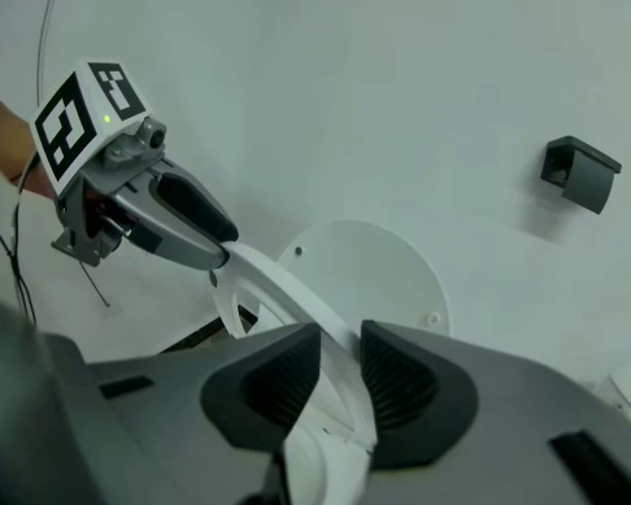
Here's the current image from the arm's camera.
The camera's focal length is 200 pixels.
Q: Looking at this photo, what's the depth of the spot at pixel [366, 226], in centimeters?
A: 29.3 centimeters
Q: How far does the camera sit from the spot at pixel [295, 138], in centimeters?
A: 61.1 centimeters
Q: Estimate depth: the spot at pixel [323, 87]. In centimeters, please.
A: 49.6 centimeters
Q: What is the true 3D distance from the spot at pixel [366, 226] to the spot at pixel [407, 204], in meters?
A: 0.286 meters
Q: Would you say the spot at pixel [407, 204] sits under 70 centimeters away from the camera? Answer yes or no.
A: yes
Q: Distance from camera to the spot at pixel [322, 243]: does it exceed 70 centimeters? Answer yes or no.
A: no
